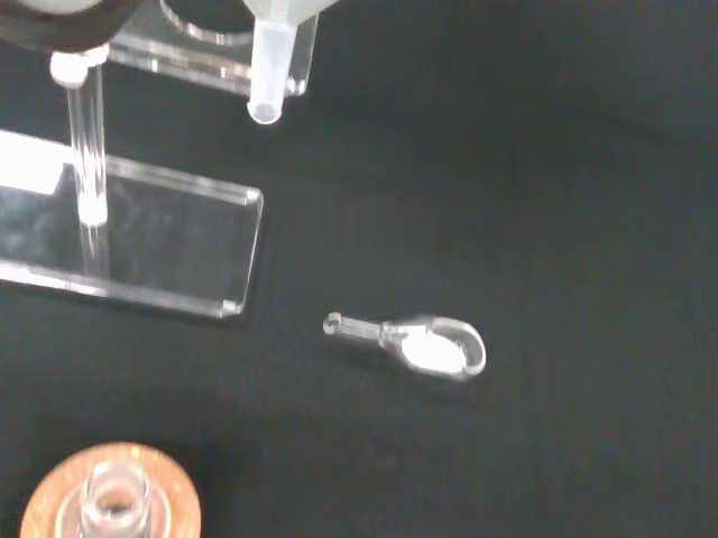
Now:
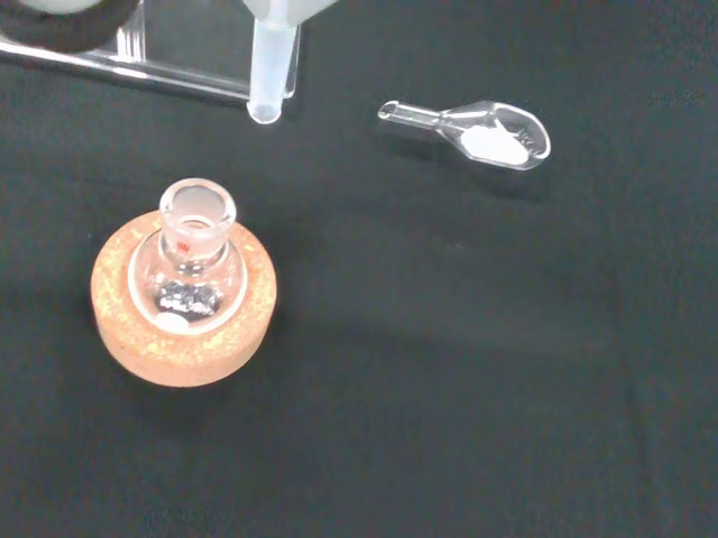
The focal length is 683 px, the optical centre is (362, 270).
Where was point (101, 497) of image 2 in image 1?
out of view
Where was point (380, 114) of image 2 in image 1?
[326, 328]
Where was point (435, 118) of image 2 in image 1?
[377, 331]
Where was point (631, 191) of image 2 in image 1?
[566, 395]
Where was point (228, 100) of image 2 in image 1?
[180, 314]
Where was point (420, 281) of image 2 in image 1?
[351, 502]
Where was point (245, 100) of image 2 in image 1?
[196, 313]
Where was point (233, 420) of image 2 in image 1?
out of view
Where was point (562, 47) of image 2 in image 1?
[507, 245]
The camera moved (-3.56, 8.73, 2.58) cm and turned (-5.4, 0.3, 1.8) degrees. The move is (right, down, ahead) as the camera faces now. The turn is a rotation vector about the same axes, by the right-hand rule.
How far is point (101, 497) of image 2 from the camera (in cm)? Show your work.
Match in image 1: out of view, so can't triangulate
Depth by eye ≈ 28.3 cm
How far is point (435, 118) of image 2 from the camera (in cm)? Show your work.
Match in image 1: (377, 331)
Lens distortion: small
With the camera's turn undone = (377, 331) rotated by (5.4, -0.3, -1.8) degrees = (374, 266)
Shift in y = 266 - 118 = 148 px
Pixels from centre = 266 - 270 = -4 px
Depth = (focal length · move down - pixels from centre · move ahead) / shift = (683 · 8.73 - (-4) · 2.58) / 148 = (5962.59 - (-10.32)) / 148 = 5972.91 / 148 = 40.4 cm
